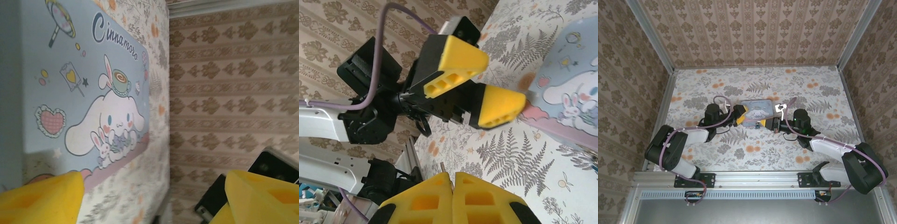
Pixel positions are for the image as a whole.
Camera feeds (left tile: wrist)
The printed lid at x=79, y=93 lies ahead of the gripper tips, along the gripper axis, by 0.04 metres.
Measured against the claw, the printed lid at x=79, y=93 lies left.
